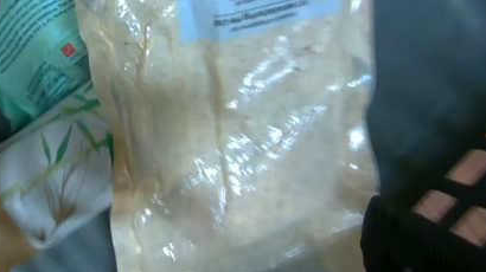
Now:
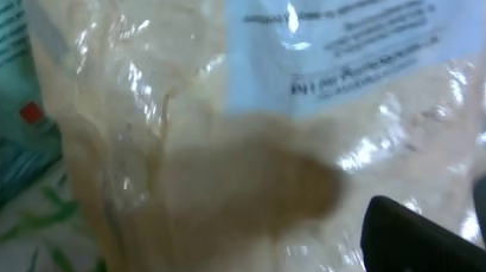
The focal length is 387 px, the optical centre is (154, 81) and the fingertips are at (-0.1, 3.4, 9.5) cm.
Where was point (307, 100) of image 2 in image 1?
[225, 31]
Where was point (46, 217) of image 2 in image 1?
[77, 107]
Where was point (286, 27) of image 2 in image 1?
out of view
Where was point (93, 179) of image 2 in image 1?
[106, 77]
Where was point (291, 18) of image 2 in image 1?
out of view
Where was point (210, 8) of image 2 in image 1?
out of view
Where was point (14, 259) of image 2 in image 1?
[58, 130]
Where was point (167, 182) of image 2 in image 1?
[148, 80]
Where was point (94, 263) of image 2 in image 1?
[105, 134]
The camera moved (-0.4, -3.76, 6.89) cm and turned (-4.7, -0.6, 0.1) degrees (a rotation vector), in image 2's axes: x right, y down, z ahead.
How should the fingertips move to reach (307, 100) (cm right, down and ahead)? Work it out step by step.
Same point in image 1: (225, 31)
Lens distortion: small
With the camera's turn undone = (225, 31) rotated by (4.7, 0.6, -0.1) degrees = (230, -2)
Parallax in y = -2 - 100 = -102 px
Pixels from centre = -2 - 81 = -83 px
Depth = (focal length * move down - pixels from centre * move ahead) / parallax = (387 * (-3.76) - (-83) * 6.89) / (-102) = (-1455.12 - (-571.87)) / (-102) = -883.25 / (-102) = 8.7 cm
Right of the camera = (x - centre x) * depth / focal length = (307 - 154) * 8.7 / 387 = 3.4 cm
Down from the camera = (y - centre y) * depth / focal length = (100 - 81) * 8.7 / 387 = 0.4 cm
Offset = (right, down, depth) - fingertips = (3.4, 0.4, 8.7) - (-0.1, 3.4, 9.5) = (3.5, -3.0, -0.8) cm
If I closed now, would that point be between the fingertips? no
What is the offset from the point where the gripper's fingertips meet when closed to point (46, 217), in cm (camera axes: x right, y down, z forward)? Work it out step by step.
Same point in image 1: (77, 107)
Lens distortion: small
With the camera's turn undone = (77, 107) rotated by (4.7, 0.6, -0.1) degrees = (81, 75)
Parallax in y = 75 - 217 = -142 px
Pixels from centre = 75 - 81 = -6 px
Depth = (focal length * move down - pixels from centre * move ahead) / parallax = (387 * (-3.76) - (-6) * 6.89) / (-142) = (-1455.12 - (-41.34)) / (-142) = -1413.78 / (-142) = 10.0 cm
Right of the camera = (x - centre x) * depth / focal length = (46 - 154) * 10.0 / 387 = -2.8 cm
Down from the camera = (y - centre y) * depth / focal length = (217 - 81) * 10.0 / 387 = 3.5 cm
Offset = (right, down, depth) - fingertips = (-2.8, 3.5, 10.0) - (-0.1, 3.4, 9.5) = (-2.7, 0.1, 0.5) cm
If I closed now, would that point be between the fingertips? maybe
